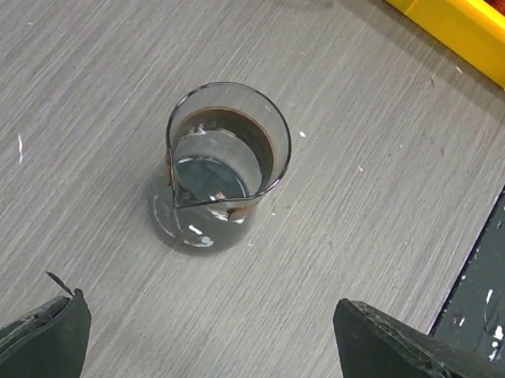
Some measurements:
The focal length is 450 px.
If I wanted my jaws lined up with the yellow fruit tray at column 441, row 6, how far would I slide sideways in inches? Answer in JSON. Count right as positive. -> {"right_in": 8.1}
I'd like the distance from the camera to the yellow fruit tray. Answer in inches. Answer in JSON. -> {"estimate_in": 15.8}
